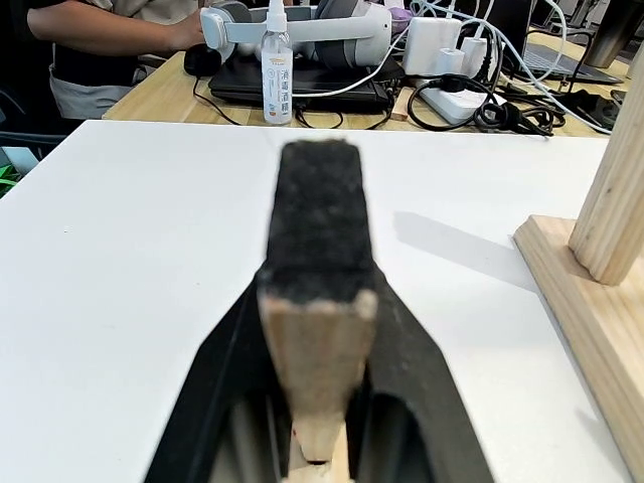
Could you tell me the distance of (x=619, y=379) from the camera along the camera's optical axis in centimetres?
15.5

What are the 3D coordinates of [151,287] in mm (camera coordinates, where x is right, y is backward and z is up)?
(-113, -205, -26)

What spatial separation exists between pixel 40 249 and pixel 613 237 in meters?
0.38

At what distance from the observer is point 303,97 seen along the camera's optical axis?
43.7cm

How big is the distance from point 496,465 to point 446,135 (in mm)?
370

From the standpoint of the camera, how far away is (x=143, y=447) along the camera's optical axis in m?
0.14

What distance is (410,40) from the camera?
487 mm

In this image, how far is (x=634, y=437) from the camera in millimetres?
141

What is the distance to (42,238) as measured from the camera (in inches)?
9.07

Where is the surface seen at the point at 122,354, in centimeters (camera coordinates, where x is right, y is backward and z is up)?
(-11.1, -17.2, -5.9)

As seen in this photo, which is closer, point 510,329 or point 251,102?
point 510,329

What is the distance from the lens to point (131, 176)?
0.29m

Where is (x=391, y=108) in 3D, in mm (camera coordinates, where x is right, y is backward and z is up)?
(108, -459, 212)

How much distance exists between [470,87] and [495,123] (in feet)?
0.29

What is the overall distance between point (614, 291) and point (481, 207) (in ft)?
0.41

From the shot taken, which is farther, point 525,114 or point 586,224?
point 525,114

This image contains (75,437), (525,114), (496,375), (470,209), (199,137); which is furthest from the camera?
(525,114)

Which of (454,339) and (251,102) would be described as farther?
(251,102)

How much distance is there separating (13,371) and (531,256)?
0.34 meters

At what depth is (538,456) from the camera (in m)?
0.15

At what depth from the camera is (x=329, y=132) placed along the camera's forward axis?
38.6 cm

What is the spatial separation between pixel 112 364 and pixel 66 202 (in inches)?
6.84

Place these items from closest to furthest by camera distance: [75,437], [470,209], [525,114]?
[75,437]
[470,209]
[525,114]
